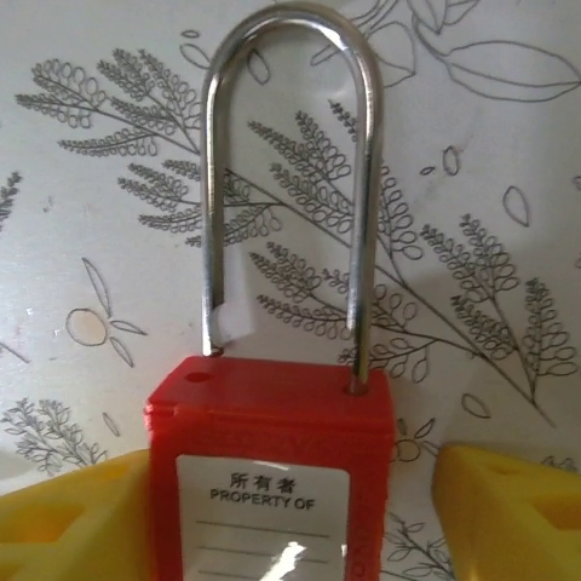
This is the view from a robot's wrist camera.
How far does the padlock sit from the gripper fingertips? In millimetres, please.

It's 26 mm.

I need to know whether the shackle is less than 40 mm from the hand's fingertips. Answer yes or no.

no

